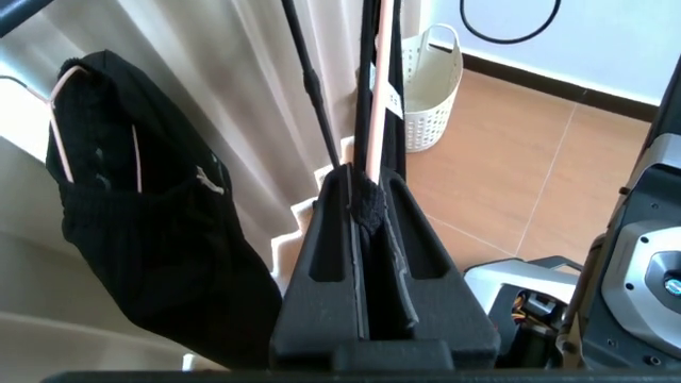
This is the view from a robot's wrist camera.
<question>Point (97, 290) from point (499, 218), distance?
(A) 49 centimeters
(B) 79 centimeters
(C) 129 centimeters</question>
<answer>C</answer>
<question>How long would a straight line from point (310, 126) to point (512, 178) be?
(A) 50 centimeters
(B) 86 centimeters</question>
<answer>B</answer>
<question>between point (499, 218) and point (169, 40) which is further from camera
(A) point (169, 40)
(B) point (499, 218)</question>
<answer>B</answer>
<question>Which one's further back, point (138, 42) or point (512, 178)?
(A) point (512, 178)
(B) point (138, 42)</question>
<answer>A</answer>
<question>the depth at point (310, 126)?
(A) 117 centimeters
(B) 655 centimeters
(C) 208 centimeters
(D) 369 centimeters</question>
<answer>A</answer>
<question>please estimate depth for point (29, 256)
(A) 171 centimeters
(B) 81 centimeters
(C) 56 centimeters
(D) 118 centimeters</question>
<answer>C</answer>
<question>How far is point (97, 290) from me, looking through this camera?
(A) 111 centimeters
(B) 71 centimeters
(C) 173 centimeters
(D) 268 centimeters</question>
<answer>B</answer>
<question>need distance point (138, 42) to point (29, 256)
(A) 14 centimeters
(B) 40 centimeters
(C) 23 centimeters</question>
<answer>B</answer>
